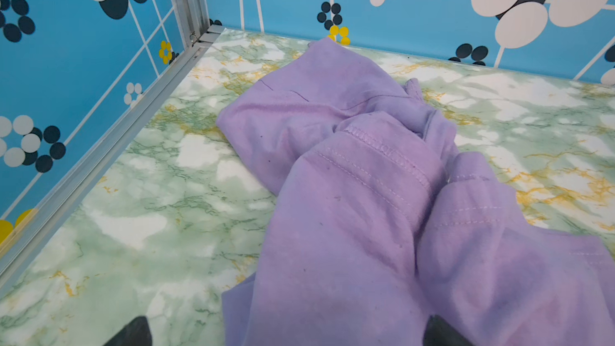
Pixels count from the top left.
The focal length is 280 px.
Question: Sideways, where's the lavender cloth @ (400, 237) compared to the fingertips?
(A) left 71 mm
(B) right 71 mm
Answer: (B) right 71 mm

Question: Is the lavender cloth @ (400, 237) still farther away than 200 mm along the line the tool tip is pointing?
(A) No
(B) Yes
Answer: (A) No

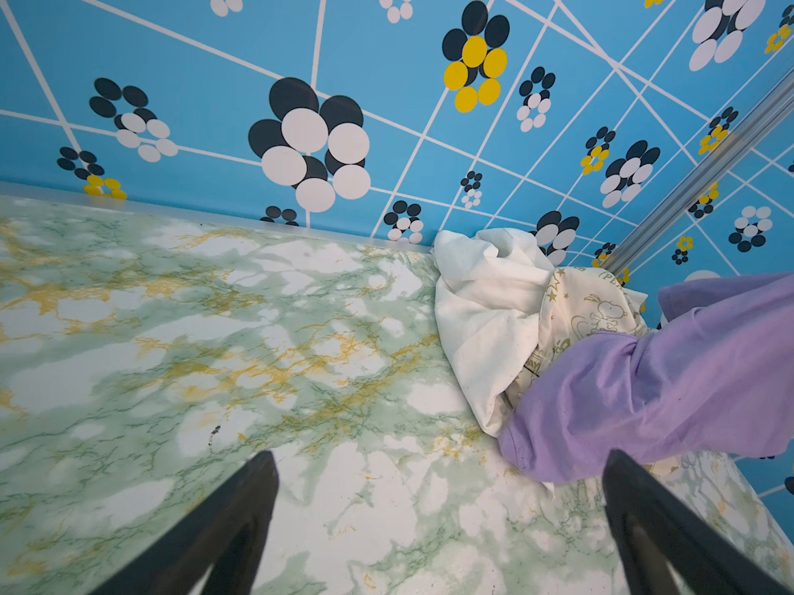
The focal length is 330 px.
Question: Sideways, where's the lavender cloth @ (717, 383) compared to the fingertips?
(A) left 248 mm
(B) right 248 mm
Answer: (B) right 248 mm

Question: Is the lavender cloth @ (717, 383) still farther away than 90 mm along the line the tool tip is pointing?
(A) Yes
(B) No
Answer: (A) Yes

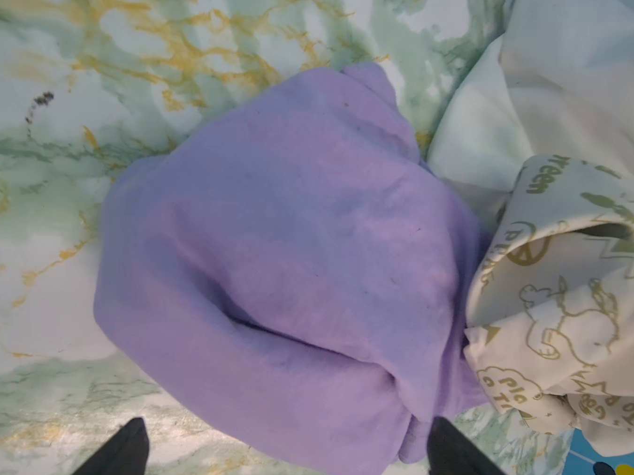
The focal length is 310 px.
Question: Sideways, where's the lavender cloth @ (289, 260) compared to the fingertips? Answer in millimeters.
Answer: right 3 mm

Question: Is the cream cloth @ (590, 350) still farther away than 30 mm along the line the tool tip is pointing?
(A) Yes
(B) No
Answer: (A) Yes

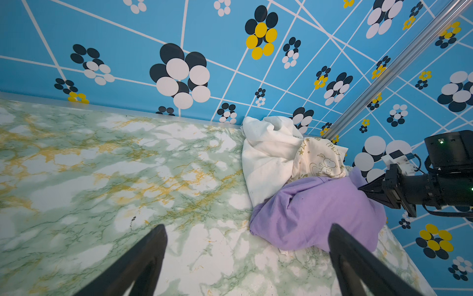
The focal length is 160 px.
Question: Sideways, where's the lavender cloth @ (293, 221) compared to the fingertips?
(A) right 96 mm
(B) left 96 mm
Answer: (A) right 96 mm

Question: Is the lavender cloth @ (293, 221) still farther away than 300 mm along the line the tool tip is pointing?
(A) No
(B) Yes
Answer: (A) No

